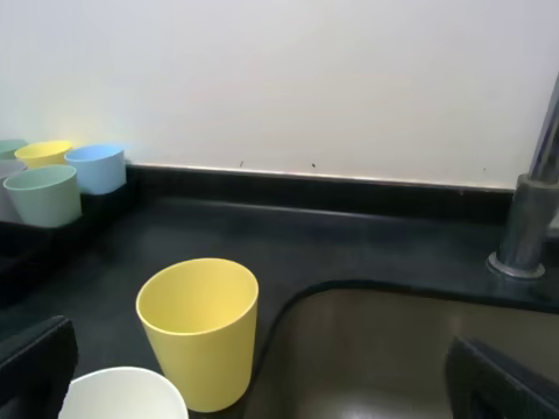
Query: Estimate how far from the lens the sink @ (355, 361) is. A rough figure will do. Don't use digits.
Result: Thirty-one centimetres.
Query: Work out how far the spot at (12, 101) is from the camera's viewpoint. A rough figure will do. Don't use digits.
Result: Fifty-seven centimetres.
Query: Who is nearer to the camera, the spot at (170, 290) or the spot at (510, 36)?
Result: The spot at (170, 290).
